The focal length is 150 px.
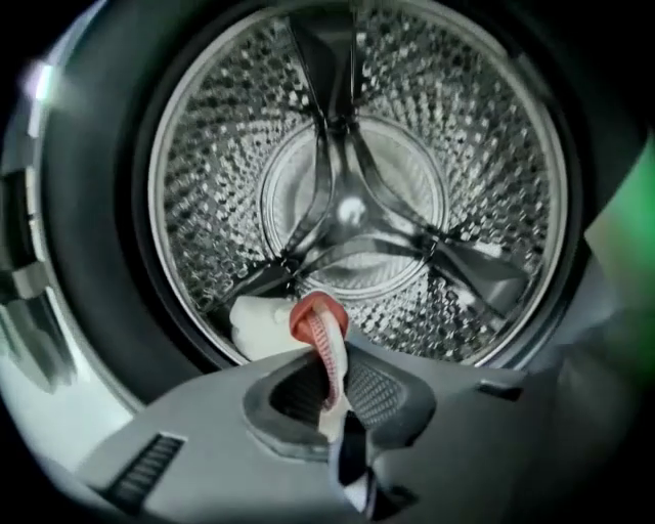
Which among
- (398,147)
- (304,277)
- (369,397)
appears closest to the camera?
(369,397)

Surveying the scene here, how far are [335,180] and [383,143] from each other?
16.0 centimetres

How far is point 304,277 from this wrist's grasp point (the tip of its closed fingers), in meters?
0.391

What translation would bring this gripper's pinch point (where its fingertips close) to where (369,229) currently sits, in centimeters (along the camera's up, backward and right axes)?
(14.7, -31.1, 10.4)

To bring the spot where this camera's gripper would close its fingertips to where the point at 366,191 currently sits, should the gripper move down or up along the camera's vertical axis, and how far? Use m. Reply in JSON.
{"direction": "up", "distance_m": 0.243}

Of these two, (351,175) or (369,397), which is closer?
(369,397)

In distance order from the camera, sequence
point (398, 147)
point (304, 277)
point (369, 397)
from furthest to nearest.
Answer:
point (304, 277)
point (398, 147)
point (369, 397)

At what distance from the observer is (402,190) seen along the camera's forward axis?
0.369 metres

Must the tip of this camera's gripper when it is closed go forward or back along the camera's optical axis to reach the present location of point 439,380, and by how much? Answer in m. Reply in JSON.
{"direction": "back", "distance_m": 0.059}

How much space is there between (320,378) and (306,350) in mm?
23

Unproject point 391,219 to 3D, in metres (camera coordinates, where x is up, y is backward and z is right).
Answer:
(0.121, -0.404, 0.171)

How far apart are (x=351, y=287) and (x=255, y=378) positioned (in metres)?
0.447

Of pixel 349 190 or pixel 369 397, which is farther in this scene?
pixel 349 190

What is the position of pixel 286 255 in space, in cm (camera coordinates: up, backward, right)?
(2.3, -45.4, -13.2)

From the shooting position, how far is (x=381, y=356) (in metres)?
0.078

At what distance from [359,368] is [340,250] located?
0.383 meters

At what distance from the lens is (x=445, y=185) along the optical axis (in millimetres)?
328

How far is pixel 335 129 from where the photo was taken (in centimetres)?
31.8

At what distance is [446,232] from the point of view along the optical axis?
371 millimetres

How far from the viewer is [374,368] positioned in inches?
2.76

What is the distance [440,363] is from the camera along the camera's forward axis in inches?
2.30

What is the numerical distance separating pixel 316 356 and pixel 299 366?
0.65 inches

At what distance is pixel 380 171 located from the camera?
1.167 feet

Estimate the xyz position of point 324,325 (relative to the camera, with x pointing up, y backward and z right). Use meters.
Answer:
(-0.040, -0.094, -0.003)

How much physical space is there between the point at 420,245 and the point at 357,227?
0.196m

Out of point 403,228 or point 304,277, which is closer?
point 403,228

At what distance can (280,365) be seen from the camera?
7.0cm
